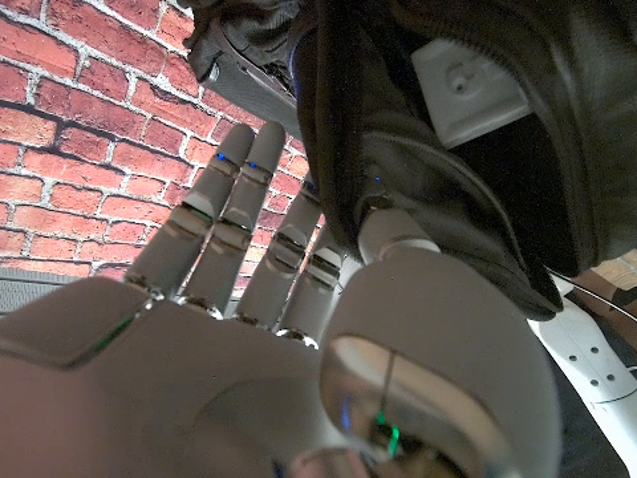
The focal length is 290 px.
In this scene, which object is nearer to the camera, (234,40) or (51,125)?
(234,40)

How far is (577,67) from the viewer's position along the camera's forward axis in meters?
0.100

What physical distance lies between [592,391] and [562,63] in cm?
51.0

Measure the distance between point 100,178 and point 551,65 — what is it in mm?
794

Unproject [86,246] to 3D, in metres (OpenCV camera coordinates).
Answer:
(-0.607, 0.017, 0.709)

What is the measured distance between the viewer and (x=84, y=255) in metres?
0.719

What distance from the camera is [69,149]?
1.866 feet

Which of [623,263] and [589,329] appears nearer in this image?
[589,329]

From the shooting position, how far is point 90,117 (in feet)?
1.841

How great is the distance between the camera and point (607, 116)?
126 mm

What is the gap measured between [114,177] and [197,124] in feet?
0.746

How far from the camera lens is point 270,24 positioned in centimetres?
19.4

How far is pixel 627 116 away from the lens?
128 mm

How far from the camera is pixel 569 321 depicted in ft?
1.442

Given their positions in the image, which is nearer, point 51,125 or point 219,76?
point 219,76

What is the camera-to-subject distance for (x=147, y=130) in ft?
2.105

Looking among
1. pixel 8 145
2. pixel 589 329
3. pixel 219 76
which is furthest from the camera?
pixel 8 145

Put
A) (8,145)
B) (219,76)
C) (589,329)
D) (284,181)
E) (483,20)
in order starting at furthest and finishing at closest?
(284,181) > (8,145) > (589,329) > (219,76) > (483,20)

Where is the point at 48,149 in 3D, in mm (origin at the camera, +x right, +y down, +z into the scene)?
(-548, -169, 546)

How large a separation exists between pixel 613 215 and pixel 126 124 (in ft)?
2.465

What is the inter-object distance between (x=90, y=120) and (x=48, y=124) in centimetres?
7.2

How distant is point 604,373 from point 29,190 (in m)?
1.033

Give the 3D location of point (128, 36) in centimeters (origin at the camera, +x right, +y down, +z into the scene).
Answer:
(-35.4, -34.6, 52.1)
